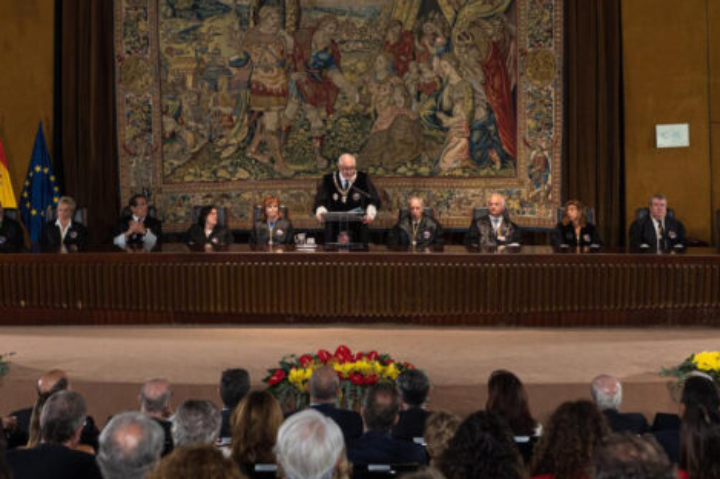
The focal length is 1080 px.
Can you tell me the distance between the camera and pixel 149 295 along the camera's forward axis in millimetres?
7511

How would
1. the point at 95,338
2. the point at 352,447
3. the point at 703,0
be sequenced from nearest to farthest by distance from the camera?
the point at 352,447, the point at 95,338, the point at 703,0

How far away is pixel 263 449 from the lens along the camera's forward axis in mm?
3350

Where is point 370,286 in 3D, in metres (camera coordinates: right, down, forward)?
(0.07, 0.33, 7.54)

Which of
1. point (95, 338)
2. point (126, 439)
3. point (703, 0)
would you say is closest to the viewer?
point (126, 439)

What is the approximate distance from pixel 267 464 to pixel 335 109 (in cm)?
762

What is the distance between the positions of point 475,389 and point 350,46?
5.73m

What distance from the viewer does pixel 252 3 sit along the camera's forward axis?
34.9ft

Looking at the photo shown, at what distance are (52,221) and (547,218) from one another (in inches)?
188

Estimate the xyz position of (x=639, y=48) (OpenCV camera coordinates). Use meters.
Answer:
(2.73, -1.87, 10.62)

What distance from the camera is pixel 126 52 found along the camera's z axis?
1058cm

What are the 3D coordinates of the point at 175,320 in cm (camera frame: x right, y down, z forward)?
(-133, 58, 775)

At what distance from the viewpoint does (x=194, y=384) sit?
18.6ft

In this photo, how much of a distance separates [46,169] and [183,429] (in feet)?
24.7

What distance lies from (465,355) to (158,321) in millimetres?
2390

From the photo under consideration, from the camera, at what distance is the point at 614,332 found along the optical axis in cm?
750

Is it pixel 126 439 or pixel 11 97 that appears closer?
pixel 126 439

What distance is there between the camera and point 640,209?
9.67 meters

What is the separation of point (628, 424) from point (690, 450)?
81cm

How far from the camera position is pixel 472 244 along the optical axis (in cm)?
856

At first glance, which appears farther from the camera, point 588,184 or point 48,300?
point 588,184

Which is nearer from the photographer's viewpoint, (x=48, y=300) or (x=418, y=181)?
(x=48, y=300)

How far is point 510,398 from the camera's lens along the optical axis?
3813 millimetres
